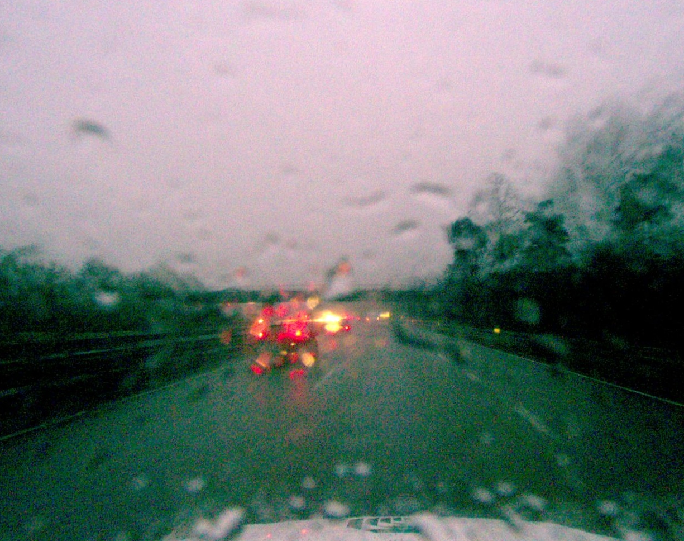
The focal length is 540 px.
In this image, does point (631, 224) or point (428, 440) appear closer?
point (428, 440)

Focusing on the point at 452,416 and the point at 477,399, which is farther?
the point at 477,399

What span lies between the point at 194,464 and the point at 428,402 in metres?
4.75

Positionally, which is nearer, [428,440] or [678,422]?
[428,440]

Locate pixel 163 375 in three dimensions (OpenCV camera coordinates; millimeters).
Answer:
(-4592, 2707, 14288)

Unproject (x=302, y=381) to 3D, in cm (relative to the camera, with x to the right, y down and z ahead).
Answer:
(-109, 311, 1521)

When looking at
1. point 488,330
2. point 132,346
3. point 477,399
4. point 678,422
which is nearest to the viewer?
point 678,422

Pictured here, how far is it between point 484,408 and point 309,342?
25.5 feet

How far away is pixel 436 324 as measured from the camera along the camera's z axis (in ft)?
187

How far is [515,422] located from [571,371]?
866cm

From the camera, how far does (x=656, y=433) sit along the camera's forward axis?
6.82 metres

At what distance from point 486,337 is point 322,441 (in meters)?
24.4

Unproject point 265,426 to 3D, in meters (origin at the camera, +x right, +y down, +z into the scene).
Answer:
(-1.09, 2.22, 7.74)

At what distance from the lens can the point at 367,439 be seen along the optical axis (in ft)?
22.3

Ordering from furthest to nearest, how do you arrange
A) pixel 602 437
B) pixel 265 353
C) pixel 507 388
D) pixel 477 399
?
pixel 265 353, pixel 507 388, pixel 477 399, pixel 602 437

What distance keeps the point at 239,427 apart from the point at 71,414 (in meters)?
3.56

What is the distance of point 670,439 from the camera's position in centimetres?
649

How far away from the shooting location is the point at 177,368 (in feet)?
52.8

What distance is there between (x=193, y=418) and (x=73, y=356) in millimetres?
4705

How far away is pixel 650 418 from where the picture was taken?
25.6 feet

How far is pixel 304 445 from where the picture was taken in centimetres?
647

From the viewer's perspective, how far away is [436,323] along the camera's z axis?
2242 inches

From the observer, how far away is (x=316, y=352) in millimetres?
15628
